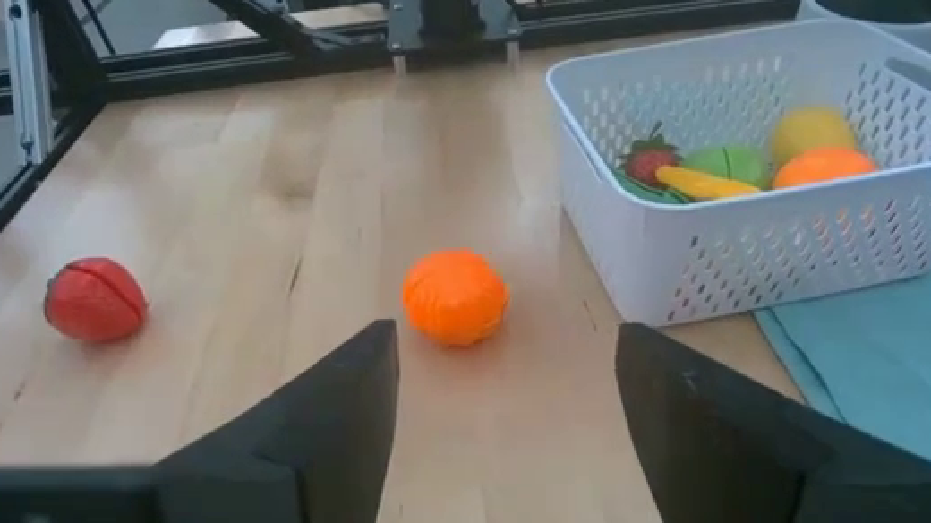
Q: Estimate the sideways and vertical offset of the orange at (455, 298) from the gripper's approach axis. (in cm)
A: 1.2 to the left; 6.2 down
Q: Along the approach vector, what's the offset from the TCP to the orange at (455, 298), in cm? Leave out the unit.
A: 16.1
